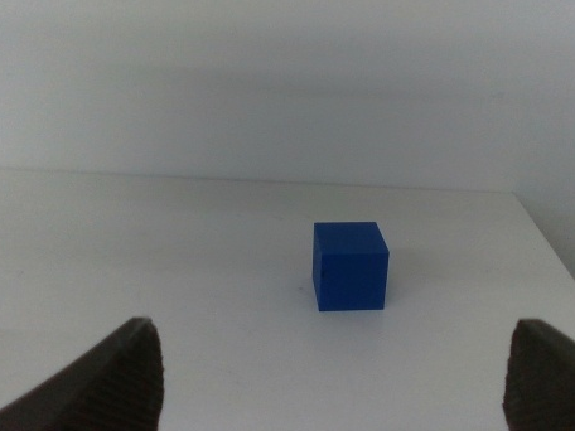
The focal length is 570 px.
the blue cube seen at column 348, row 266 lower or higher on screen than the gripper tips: higher
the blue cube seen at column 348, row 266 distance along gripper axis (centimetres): 27.5
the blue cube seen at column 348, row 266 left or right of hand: right
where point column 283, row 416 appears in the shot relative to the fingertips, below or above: below
